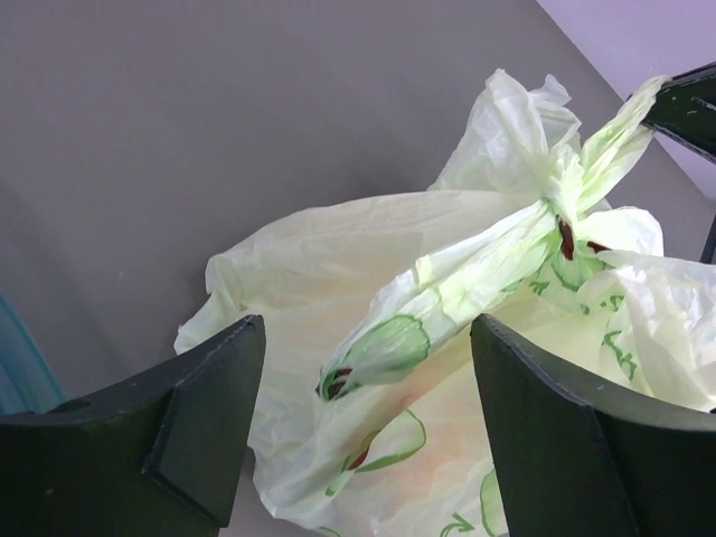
Question: Find the depth of the bag at (336, 269).
Answer: 23.0 centimetres.

Question: At what distance from the camera does the tight twist at (559, 201) appear?
Answer: 18.2 centimetres.

Question: Quick check: how far is the tight twist at (559, 201) from the bag at (336, 269)?
Answer: 11.2 centimetres.

Question: Give an estimate of the distance between the point at (255, 62) and the point at (144, 109).
Answer: 10.3 centimetres.

Question: Which is farther away in this picture, the point at (144, 109) or the point at (255, 62)?
Answer: The point at (255, 62).

Question: Find the depth of the point at (103, 255).
Answer: 27.7 centimetres.

